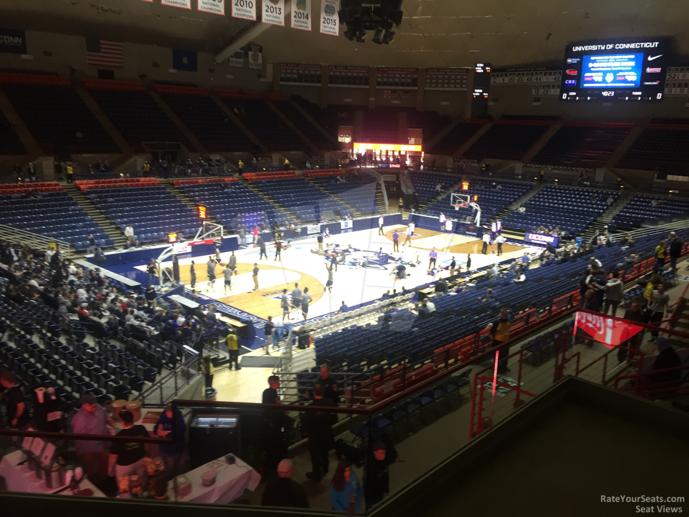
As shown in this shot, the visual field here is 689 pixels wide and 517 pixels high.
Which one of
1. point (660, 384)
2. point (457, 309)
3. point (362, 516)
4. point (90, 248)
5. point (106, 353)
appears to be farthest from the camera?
point (90, 248)

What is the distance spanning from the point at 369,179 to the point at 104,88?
19.1 metres

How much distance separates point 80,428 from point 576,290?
13.1 metres

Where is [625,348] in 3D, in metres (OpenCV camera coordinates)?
(3.61, 1.15, 6.77)

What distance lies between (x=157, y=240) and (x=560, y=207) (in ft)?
78.9

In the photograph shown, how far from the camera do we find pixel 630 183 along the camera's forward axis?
34188 millimetres

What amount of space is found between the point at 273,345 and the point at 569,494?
11387 millimetres

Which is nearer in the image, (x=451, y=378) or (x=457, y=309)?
(x=451, y=378)

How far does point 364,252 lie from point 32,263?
1485 cm

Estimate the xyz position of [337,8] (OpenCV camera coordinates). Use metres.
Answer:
(-0.31, -11.49, 24.25)

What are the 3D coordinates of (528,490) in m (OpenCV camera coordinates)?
(1.57, 1.98, 4.49)

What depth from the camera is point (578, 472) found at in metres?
4.71

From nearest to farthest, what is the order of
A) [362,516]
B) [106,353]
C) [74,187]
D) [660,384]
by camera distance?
1. [362,516]
2. [660,384]
3. [106,353]
4. [74,187]

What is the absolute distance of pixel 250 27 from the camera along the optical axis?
34.2m

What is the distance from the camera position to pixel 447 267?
79.4 feet

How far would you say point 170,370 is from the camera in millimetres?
11156

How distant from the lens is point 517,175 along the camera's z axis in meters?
37.8

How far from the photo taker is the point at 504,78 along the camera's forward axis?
43.8m

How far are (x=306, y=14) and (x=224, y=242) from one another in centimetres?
1192

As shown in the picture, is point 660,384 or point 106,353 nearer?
point 660,384

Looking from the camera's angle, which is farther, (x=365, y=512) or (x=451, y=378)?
(x=451, y=378)

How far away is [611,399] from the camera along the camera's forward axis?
568 cm

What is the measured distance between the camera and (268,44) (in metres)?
39.4
